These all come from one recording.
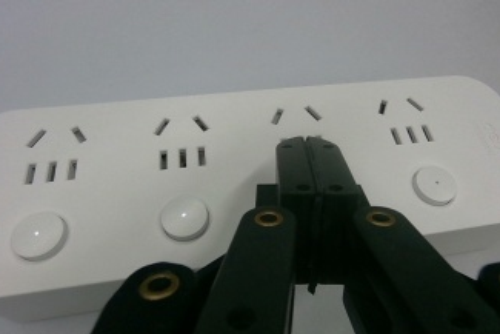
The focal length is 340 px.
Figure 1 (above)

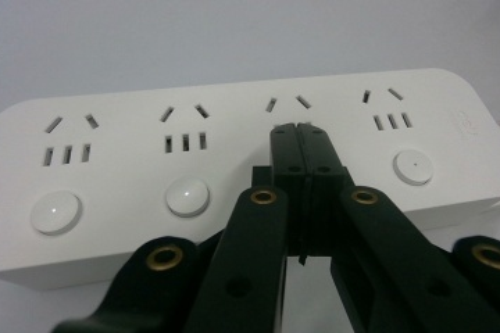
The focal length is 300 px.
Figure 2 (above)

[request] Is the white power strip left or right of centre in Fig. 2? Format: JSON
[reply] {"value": "left"}
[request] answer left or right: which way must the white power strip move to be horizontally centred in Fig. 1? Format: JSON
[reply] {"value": "right"}
